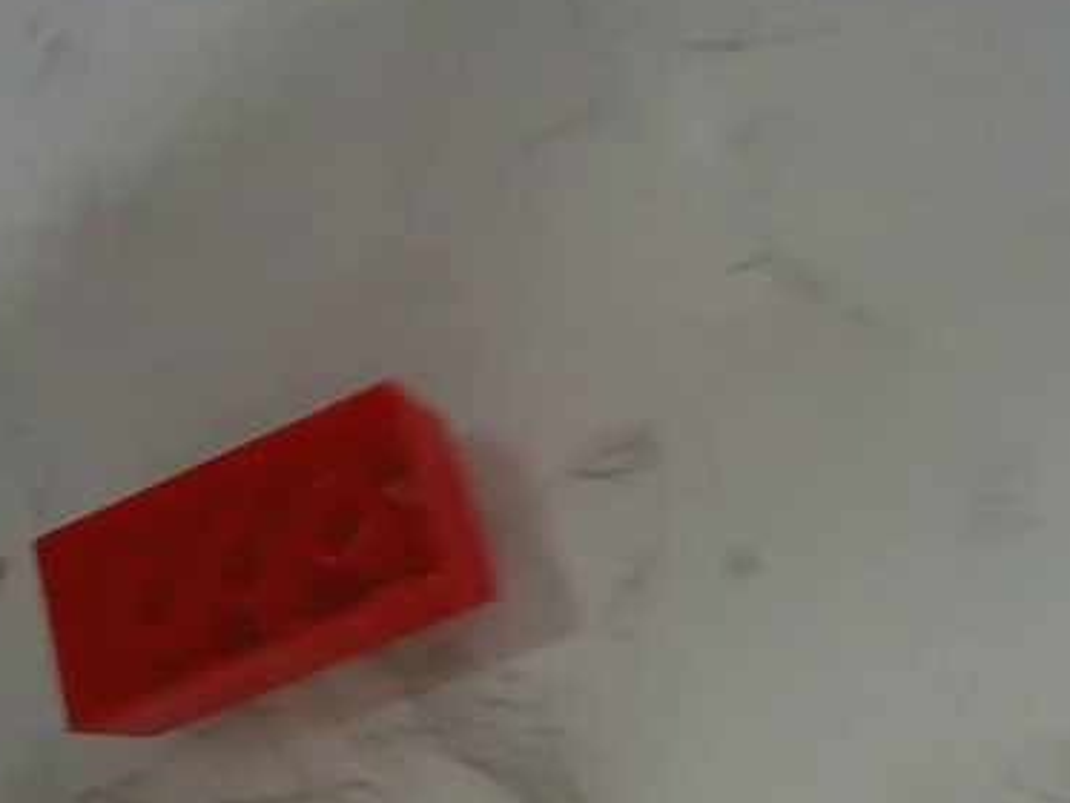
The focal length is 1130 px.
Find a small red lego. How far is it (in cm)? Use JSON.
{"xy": [325, 540], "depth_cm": 16.4}
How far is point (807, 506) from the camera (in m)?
0.17
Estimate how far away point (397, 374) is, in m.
0.19
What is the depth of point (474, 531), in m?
0.17
